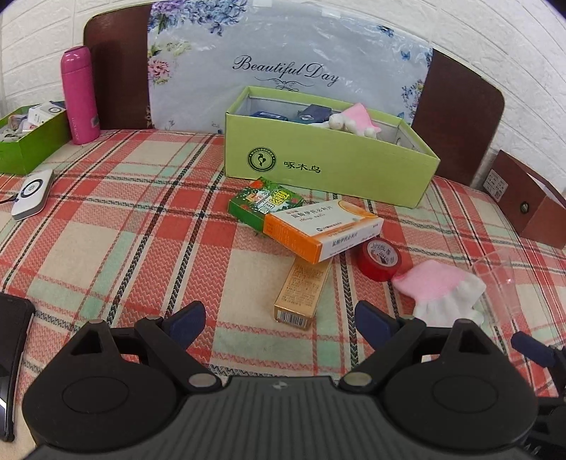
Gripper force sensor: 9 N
(1) In three-dimensional space, how far apart are the tan carton at x=302, y=290 and the surface at x=140, y=340 in centimetres? Just the number.
Solution: 14.2
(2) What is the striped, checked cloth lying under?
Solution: The cloth is under the boxes and other items on the table.
(3) Camera-to-light green box at x=329, y=166 range in centimetres? Just the number.
Solution: 31.3
(4) Which would the camera see as farther away: the green packet at x=264, y=202 or the tan carton at x=302, y=290?
Solution: green packet
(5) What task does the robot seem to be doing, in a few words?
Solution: Picking up or sorting tabletop items.
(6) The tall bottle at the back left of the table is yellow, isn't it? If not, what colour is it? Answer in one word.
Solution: Pink.
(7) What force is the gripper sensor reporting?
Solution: The gripper force sensor reports 9 N.
